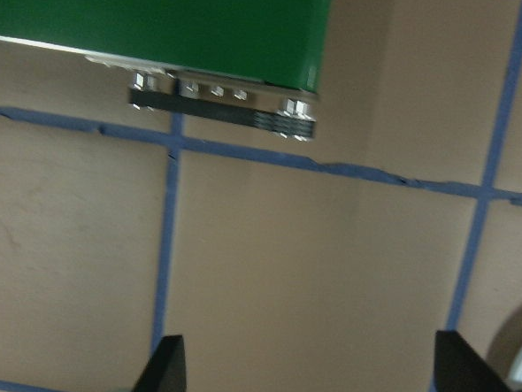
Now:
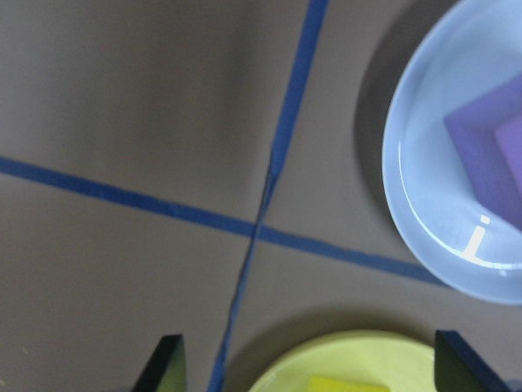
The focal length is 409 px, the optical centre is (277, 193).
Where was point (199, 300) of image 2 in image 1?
out of view
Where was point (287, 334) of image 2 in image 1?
out of view
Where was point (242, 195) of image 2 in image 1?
out of view
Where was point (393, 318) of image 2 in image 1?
out of view
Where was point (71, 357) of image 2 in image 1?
out of view
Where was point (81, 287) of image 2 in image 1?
out of view
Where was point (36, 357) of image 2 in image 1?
out of view
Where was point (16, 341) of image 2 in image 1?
out of view
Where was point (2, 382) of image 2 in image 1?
out of view
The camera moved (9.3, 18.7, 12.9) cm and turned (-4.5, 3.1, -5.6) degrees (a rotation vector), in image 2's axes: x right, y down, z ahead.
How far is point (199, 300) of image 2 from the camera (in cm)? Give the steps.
Same point in image 1: out of view, so can't triangulate
Depth: about 27.3 cm
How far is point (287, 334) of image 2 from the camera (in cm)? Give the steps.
Same point in image 1: out of view, so can't triangulate
Depth: about 28.0 cm
